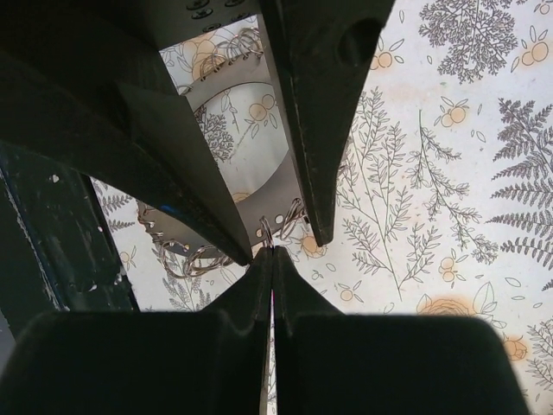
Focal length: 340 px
Prompt: Who's closer to the camera, the spot at pixel (452, 162) or the spot at pixel (189, 119)?
Response: the spot at pixel (189, 119)

Prompt: Is the spot at pixel (376, 294) nearer than 400 millimetres to the camera or not? (yes/no)
Response: yes

Prompt: Checking: how far is the spot at pixel (155, 77) from my camera right now?
Response: 84 millimetres

Prompt: From where this photo was taken, how far away is the spot at pixel (187, 395)?
Response: 29 millimetres

Prompt: From this vantage point, how far off is the spot at pixel (198, 73)?
Response: 236 millimetres

Prompt: Camera distance of the spot at pixel (215, 149)?
Response: 247 millimetres

